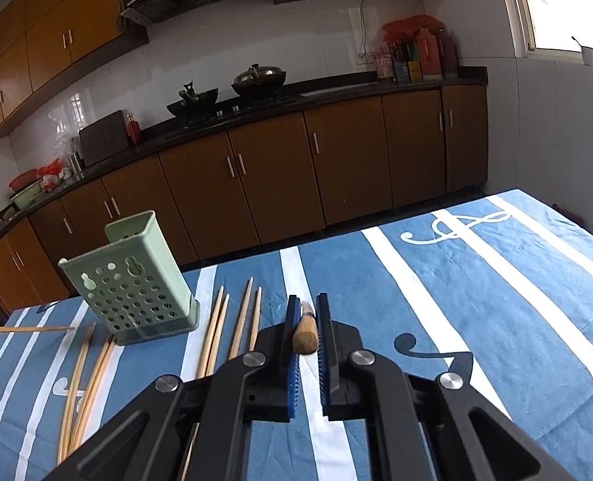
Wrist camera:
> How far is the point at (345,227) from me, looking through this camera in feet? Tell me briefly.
It's about 5.4 ft away.
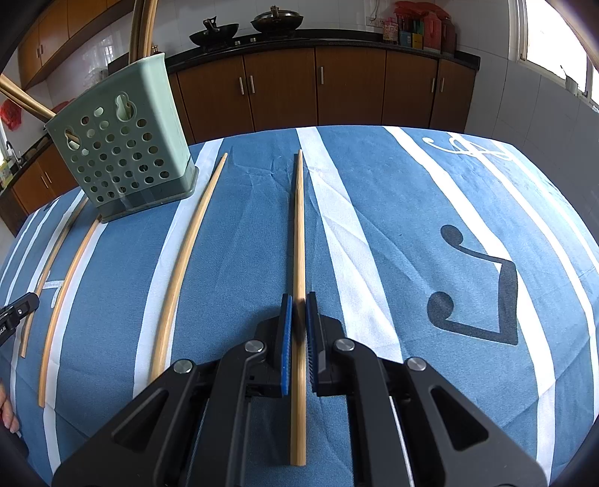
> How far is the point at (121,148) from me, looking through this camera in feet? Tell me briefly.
It's about 0.5 ft away.
